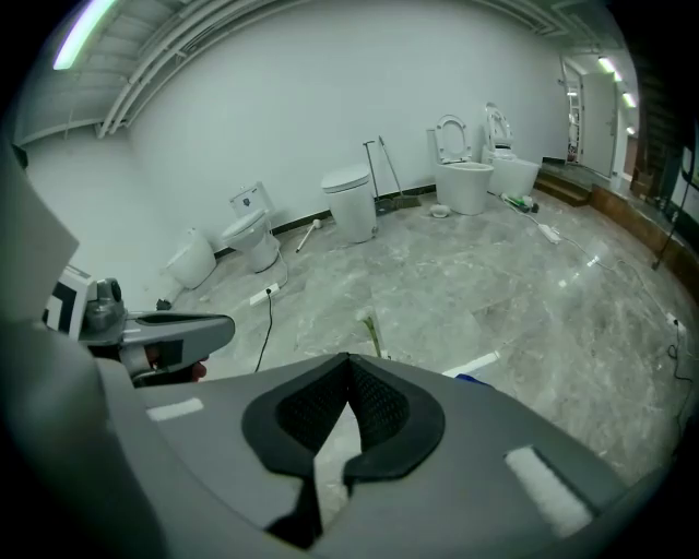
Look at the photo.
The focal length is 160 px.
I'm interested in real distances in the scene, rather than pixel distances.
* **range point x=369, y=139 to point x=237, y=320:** 1.960m.
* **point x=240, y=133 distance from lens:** 1.186m.
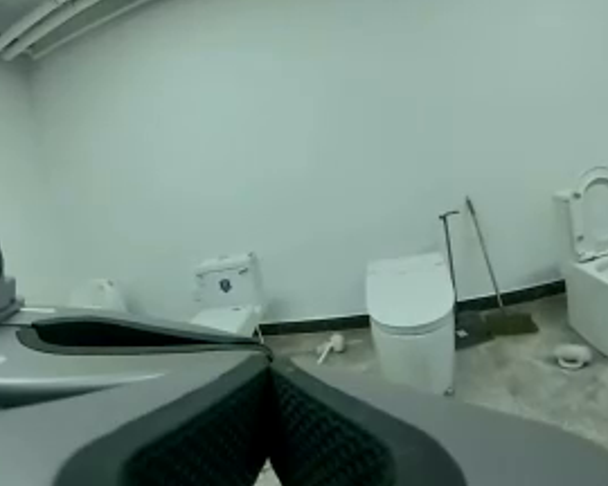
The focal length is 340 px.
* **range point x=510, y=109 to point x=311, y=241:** 1.397m.
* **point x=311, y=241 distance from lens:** 2.079m.
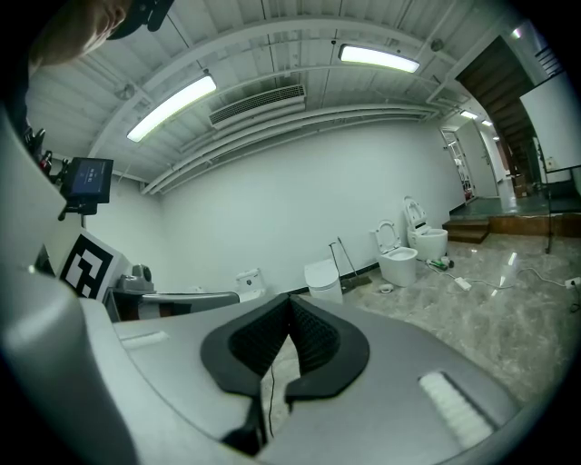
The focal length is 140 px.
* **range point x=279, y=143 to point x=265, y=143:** 0.221m.
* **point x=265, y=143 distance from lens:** 2.009m.
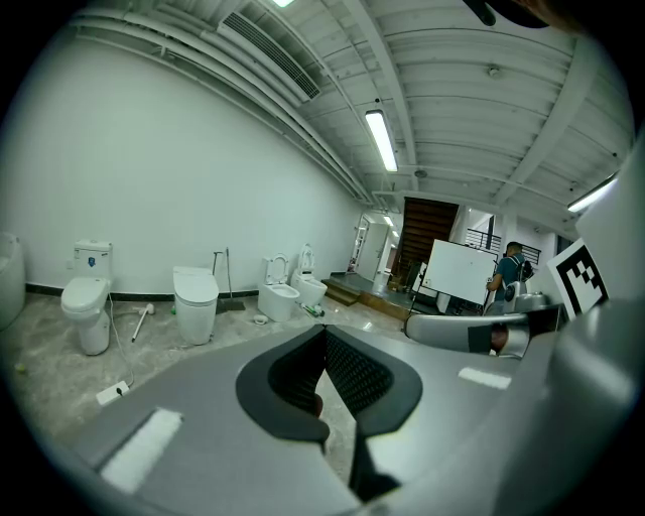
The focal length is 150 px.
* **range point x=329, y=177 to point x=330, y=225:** 1.054m.
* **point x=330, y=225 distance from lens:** 3.481m.
